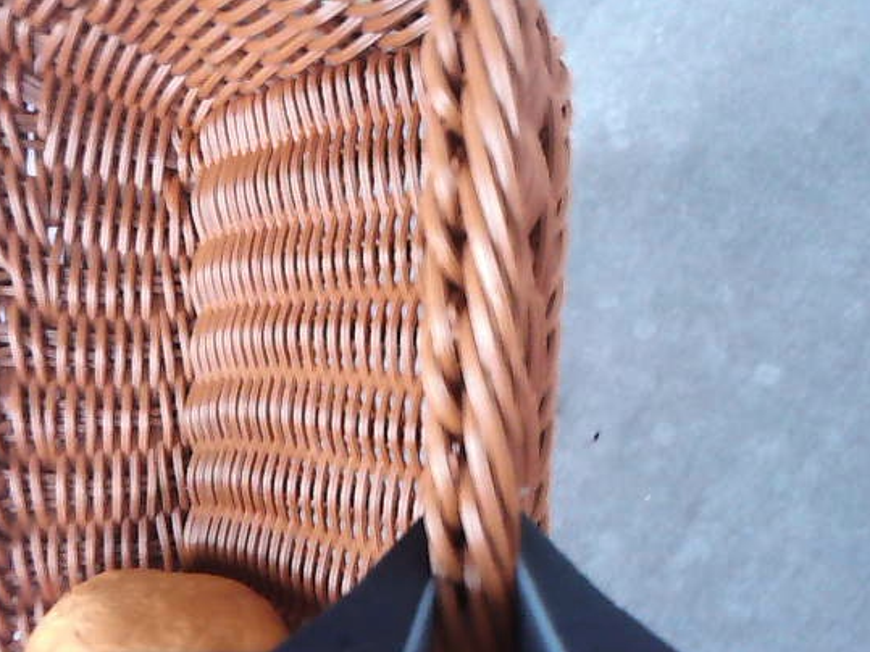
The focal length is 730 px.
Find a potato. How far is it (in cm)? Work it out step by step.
Location: (147, 618)
Endpoints: (37, 625), (271, 605)
Size in the image = sqrt((271 - 37)**2 + (625 - 605)**2) = 235 px
Physical size ~ 6.5 cm
Depth = focal length * physical size / size in the image = 730 * 6.5 / 235 = 20.2 cm
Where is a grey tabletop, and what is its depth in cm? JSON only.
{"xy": [761, 320], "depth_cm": 34.8}
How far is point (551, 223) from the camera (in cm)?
13.6
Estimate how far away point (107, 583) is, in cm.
20.7
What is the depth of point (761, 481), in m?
0.332
